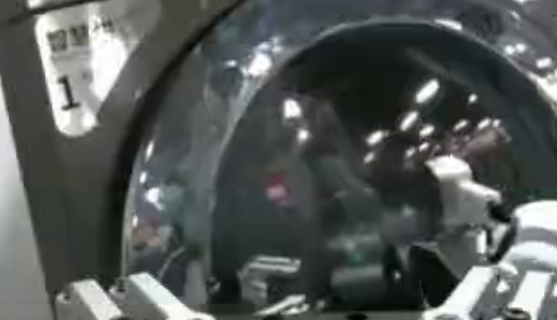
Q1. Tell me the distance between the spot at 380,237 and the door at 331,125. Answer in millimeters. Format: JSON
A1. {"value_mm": 122}

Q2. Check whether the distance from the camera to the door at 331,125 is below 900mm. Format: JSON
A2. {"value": true}

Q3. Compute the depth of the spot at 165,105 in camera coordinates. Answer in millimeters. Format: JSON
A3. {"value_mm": 569}

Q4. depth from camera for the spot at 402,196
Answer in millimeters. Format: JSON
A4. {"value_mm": 600}

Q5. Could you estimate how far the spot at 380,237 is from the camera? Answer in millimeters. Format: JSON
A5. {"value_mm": 590}

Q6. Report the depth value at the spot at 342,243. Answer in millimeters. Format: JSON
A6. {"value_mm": 589}

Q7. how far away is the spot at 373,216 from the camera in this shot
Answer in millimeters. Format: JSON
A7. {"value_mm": 595}

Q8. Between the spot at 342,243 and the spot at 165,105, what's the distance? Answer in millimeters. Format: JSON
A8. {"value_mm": 217}

